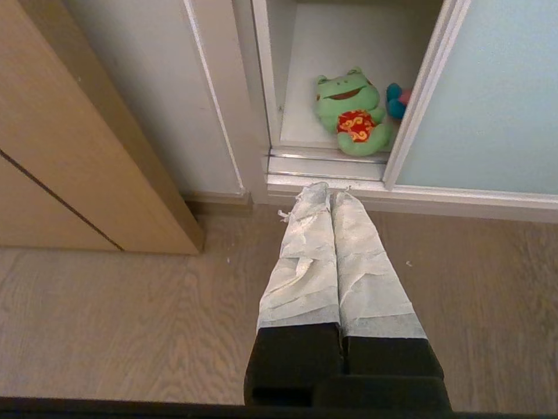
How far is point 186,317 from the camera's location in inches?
28.23

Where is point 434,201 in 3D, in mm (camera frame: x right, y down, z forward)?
(313, -16, 746)

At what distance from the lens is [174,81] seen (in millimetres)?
474

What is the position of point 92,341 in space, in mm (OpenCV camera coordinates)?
(-348, 247, 707)

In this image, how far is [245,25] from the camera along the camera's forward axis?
1.501ft

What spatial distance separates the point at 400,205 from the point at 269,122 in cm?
31.4

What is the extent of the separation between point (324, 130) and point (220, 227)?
298 mm

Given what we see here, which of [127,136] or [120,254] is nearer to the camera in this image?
[127,136]

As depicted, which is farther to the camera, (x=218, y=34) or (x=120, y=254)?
(x=120, y=254)

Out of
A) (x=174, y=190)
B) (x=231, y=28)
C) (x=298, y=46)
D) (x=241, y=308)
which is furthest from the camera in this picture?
(x=298, y=46)

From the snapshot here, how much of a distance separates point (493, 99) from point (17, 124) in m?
0.562

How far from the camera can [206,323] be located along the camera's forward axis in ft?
2.329

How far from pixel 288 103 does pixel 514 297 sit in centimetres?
59.7

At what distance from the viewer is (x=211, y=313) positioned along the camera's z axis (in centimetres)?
71.8

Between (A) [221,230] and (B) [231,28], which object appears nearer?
(B) [231,28]

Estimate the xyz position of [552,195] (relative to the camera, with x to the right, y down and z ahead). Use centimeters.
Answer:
(53.6, -2.8, 71.5)

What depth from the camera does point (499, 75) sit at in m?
0.459

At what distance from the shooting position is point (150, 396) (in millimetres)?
659

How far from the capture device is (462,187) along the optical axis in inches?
28.36

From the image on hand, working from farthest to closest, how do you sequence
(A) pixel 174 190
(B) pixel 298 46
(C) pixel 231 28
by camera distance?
(B) pixel 298 46
(A) pixel 174 190
(C) pixel 231 28

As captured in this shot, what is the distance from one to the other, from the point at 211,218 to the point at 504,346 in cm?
61.2

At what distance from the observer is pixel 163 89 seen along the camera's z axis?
1.596ft

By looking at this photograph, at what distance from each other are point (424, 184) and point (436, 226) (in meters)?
0.104
